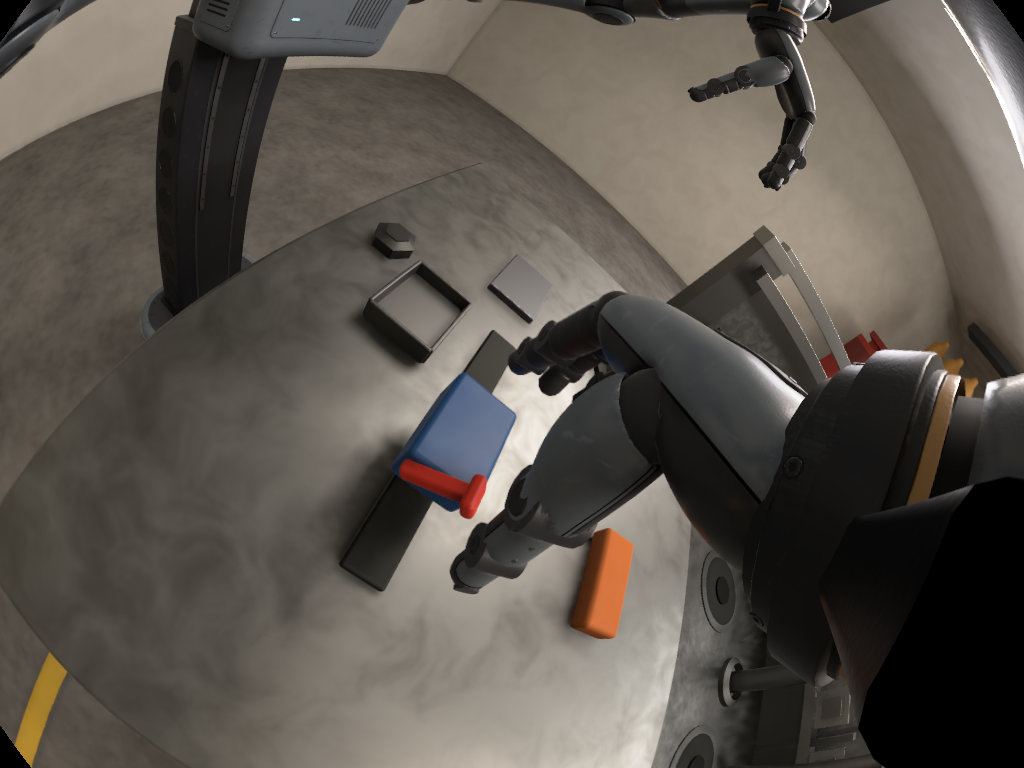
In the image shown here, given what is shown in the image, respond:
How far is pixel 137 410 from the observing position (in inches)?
7.02

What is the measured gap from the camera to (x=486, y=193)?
25.98 inches

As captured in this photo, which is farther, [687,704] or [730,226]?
[730,226]

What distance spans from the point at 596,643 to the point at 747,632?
8.065 feet

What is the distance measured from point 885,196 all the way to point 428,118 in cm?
602.5

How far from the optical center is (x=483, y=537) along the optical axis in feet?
0.407

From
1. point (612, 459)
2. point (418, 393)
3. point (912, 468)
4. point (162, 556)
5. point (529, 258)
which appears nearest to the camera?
point (912, 468)

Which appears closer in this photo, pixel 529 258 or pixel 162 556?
pixel 162 556

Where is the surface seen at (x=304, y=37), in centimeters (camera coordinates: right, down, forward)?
(-25.6, -42.8, 26.1)

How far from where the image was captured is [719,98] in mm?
3160

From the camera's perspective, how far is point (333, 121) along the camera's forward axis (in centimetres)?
187.5

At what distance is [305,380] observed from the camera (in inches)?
11.30

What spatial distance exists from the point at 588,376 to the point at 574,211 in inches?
135.36

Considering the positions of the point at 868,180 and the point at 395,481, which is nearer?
the point at 395,481

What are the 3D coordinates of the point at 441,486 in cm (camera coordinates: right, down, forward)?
(-4.4, 6.5, 22.5)

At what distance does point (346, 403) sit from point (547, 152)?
504.4cm

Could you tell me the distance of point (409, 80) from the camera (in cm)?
307.5

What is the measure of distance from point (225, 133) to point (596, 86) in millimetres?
4922

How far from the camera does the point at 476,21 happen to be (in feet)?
10.508

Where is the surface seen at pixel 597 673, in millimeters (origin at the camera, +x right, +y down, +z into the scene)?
(91, 307, 302)

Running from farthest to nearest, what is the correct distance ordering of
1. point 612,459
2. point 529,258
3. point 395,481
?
point 529,258
point 395,481
point 612,459

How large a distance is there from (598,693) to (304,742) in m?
0.289

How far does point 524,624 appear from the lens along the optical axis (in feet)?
0.963
